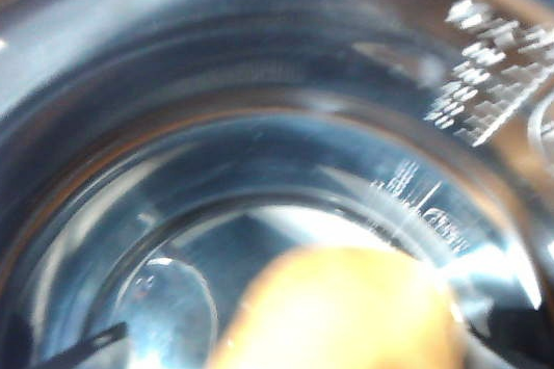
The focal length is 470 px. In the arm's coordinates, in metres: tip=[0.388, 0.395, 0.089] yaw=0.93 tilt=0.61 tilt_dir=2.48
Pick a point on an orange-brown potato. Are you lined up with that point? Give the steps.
Orange-brown potato: at (336, 360)
Where the gripper would land if lowered straight down: (292, 334)
Error right in the image: about 0.008 m
Error up in the image: about -0.007 m
Image right, in the arm's axes = (cos(yaw), sin(yaw)) = (cos(0.93), sin(0.93)) = (0.598, 0.802)
Image up, in the arm's axes = (-sin(yaw), cos(yaw)) = (-0.802, 0.598)
Move = error right * image right + error up * image up = 0.008 * (0.598, 0.802) + (-0.007) * (-0.802, 0.598) = (0.010, 0.002) m
Target = tip + move = (0.388, 0.395) + (0.010, 0.002) = (0.398, 0.397) m
Length of the move = sqrt(0.010^2 + 0.002^2) = 0.010 m
Lined up (within 0.02 m)? 0.010 < 0.02, so yes
